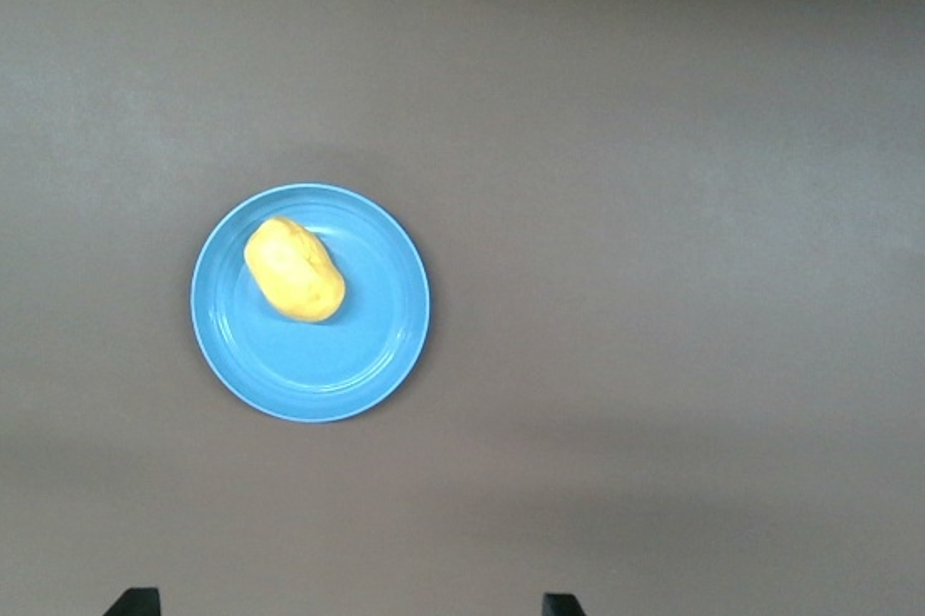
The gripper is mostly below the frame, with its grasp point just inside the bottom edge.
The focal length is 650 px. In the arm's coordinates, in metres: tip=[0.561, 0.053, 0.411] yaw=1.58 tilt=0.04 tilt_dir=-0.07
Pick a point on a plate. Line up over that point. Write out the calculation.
Plate: at (363, 353)
Spot straight below the gripper: (384, 369)
Gap right in the picture ≈ -0.018 m
Gap up in the picture ≈ 0.014 m
Picture right, in the arm's axes = (cos(yaw), sin(yaw)) = (cos(1.58), sin(1.58)) = (-0.009, 1.000)
Picture up, in the arm's axes = (-sin(yaw), cos(yaw)) = (-1.000, -0.009)
Move = gap right * picture right + gap up * picture up = -0.018 * (-0.009, 1.000) + 0.014 * (-1.000, -0.009) = (-0.014, -0.018) m
Target = tip + move = (0.561, 0.053) + (-0.014, -0.018) = (0.547, 0.035) m
Distance to move = sqrt((-0.014)^2 + (-0.018)^2) = 0.023 m
Lined up before moving (within 0.02 m)? 0.023 >= 0.02, so no
